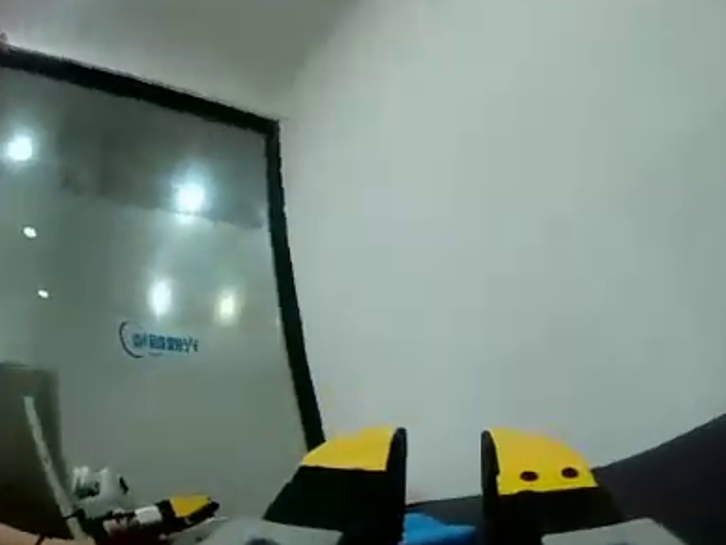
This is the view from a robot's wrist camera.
How far is it from the point at x=463, y=339 over to the point at x=171, y=58?
1) 230 millimetres 2) 823 millimetres 3) 435 millimetres 4) 1556 millimetres
4)
Which one is closer up, the point at x=171, y=58 or the point at x=365, y=44?
1) the point at x=171, y=58 2) the point at x=365, y=44
2)
Checking: how far is the point at x=695, y=23 from the point at x=203, y=317?
1) 1369 millimetres 2) 2417 millimetres 3) 776 millimetres
1)
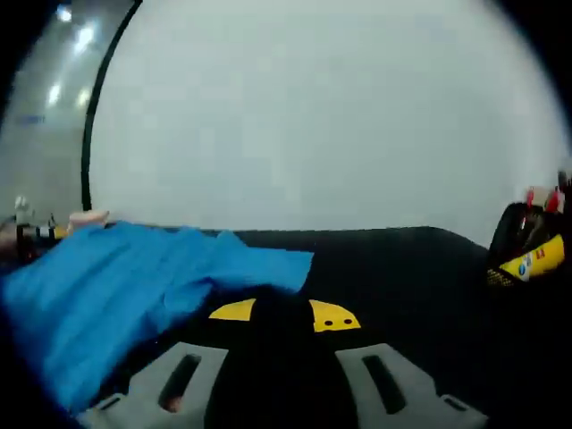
How far is it from the table seen at x=402, y=268 over to the point at x=218, y=67?
1) 2154 millimetres 2) 574 millimetres 3) 1112 millimetres 4) 4172 millimetres
2)
Which one is closer up, the table seen at x=402, y=268 or the point at x=218, y=67?
1) the point at x=218, y=67 2) the table seen at x=402, y=268
2)
Checking: how far is the point at x=398, y=295 from the point at x=155, y=154?
1) 313 millimetres 2) 222 millimetres 3) 627 millimetres 4) 443 millimetres
3)
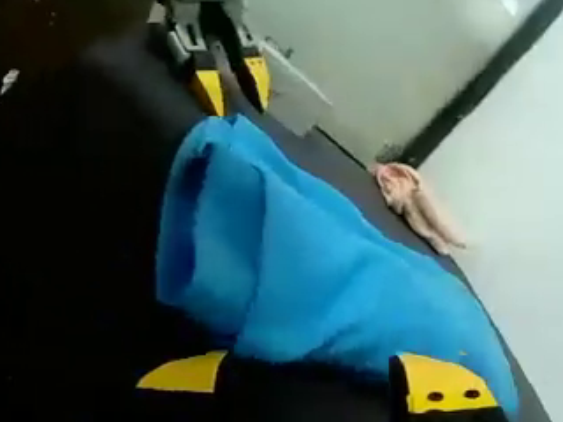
How far is it from the pink cloth seen at x=423, y=204 over to the point at x=231, y=46?
1) 406 millimetres 2) 154 millimetres 3) 250 millimetres
1)
Which one is closer up, the point at x=470, y=72 or the point at x=90, y=50?
1) the point at x=470, y=72 2) the point at x=90, y=50
2)
Checking: how far is the point at x=433, y=18 from the point at x=433, y=210?
1) 536 millimetres 2) 1417 millimetres 3) 872 millimetres
1)
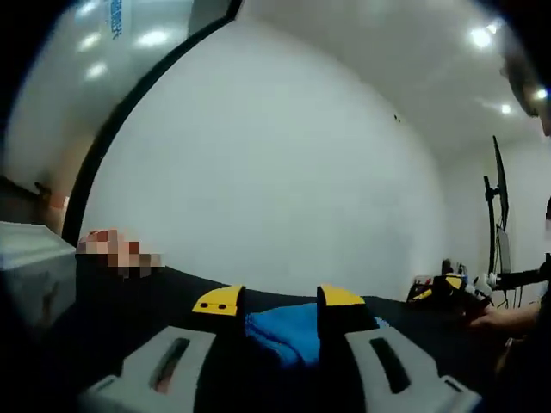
How far is it from the point at x=186, y=124 over to the plain white wall seen at x=284, y=172?
1) 425 millimetres 2) 722 millimetres
1)
Which one is closer up, the point at x=186, y=124 or the point at x=278, y=82?
1) the point at x=186, y=124 2) the point at x=278, y=82
1)
Checking: how far is the point at x=278, y=82 from the point at x=133, y=230?
1) 911 millimetres 2) 492 millimetres 3) 1689 millimetres 4) 265 millimetres
1)
